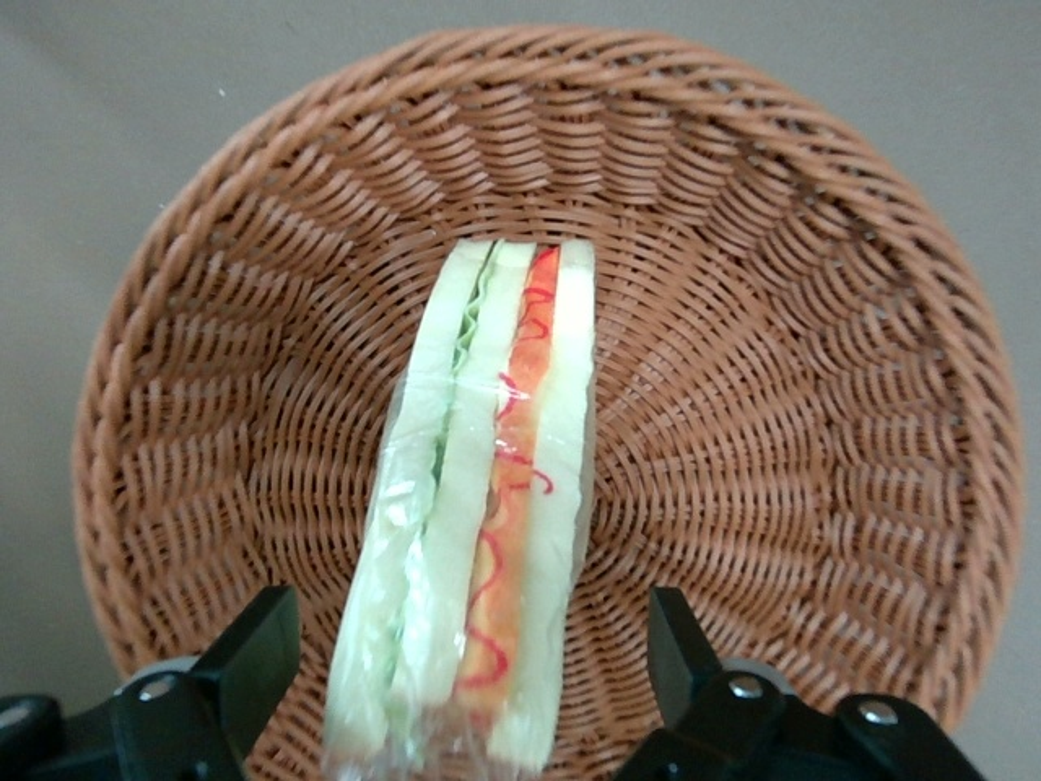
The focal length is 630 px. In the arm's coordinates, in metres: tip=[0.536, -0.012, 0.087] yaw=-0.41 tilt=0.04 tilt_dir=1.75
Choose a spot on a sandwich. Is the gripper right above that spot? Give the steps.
Sandwich: at (488, 521)
Where the gripper would land: (478, 601)
Error right in the picture ≈ 0.005 m
Error up in the picture ≈ 0.026 m
Picture right, in the arm's axes = (cos(yaw), sin(yaw)) = (cos(-0.41), sin(-0.41)) = (0.917, -0.399)
Picture up, in the arm's axes = (-sin(yaw), cos(yaw)) = (0.399, 0.917)
Move = error right * picture right + error up * picture up = 0.005 * (0.917, -0.399) + 0.026 * (0.399, 0.917) = (0.015, 0.022) m
New position = tip + move = (0.536, -0.012) + (0.015, 0.022) = (0.551, 0.010) m
Length of the move = sqrt(0.015^2 + 0.022^2) = 0.027 m
Lined up (within 0.02 m)? 0.027 >= 0.02, so no
